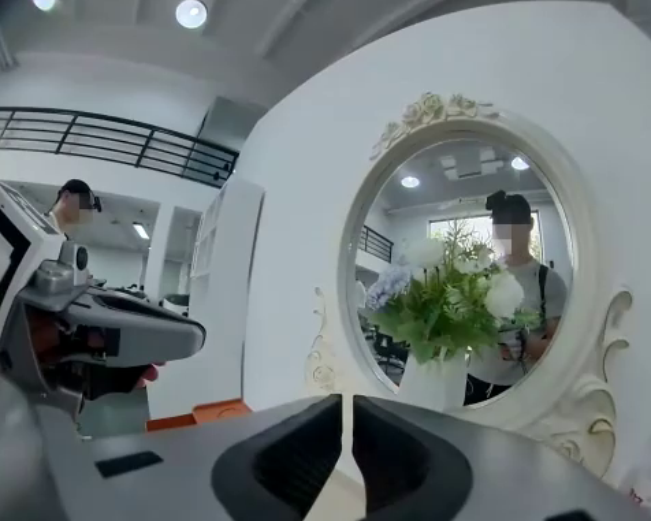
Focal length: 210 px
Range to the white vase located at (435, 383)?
Approximately 0.22 m
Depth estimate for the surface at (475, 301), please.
Approximately 0.18 m
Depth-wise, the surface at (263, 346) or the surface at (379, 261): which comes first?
The surface at (379, 261)
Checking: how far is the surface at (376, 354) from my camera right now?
Approximately 0.41 m
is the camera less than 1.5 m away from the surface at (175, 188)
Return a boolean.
False
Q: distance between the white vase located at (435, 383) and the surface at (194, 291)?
Approximately 1.92 m
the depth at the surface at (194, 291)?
Approximately 1.65 m
